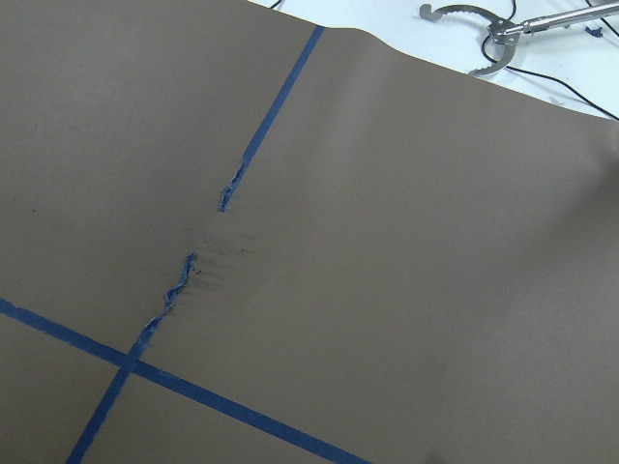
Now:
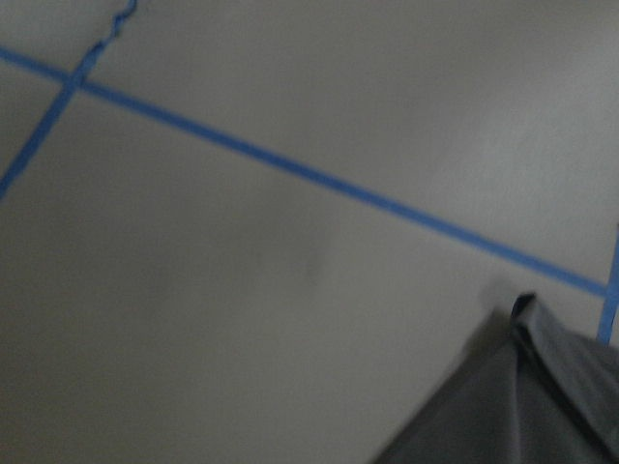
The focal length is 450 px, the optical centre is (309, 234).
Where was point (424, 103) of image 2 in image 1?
[449, 377]
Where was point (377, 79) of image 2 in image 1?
[404, 353]
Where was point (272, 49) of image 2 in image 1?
[305, 326]
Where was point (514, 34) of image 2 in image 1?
[528, 296]
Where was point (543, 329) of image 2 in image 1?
out of view
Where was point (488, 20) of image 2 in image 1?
[504, 284]
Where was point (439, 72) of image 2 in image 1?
[461, 341]
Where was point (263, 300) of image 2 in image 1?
out of view
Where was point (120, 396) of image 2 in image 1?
out of view
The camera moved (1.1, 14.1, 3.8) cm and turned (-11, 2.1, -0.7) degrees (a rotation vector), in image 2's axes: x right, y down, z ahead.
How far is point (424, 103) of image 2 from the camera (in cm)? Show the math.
Same point in image 1: (449, 377)
Lens distortion: small
Without the rotation = (449, 377) rotated by (11, -2.1, 0.7) degrees = (425, 287)
Disparity in y = 287 - 103 = 184 px
Pixels from centre = 287 - 234 = 53 px
Depth = (focal length * move down - pixels from centre * move ahead) / disparity = (450 * 14.1 - 53 * 3.8) / 184 = (6345 - 201.4) / 184 = 6143.6 / 184 = 33.4 cm
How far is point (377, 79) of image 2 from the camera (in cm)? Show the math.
Same point in image 1: (404, 353)
Lens distortion: small
Without the rotation = (404, 353) rotated by (11, -2.1, 0.7) degrees = (383, 264)
Disparity in y = 264 - 79 = 185 px
Pixels from centre = 264 - 234 = 30 px
Depth = (focal length * move down - pixels from centre * move ahead) / disparity = (450 * 14.1 - 30 * 3.8) / 185 = (6345 - 114) / 185 = 6231 / 185 = 33.7 cm
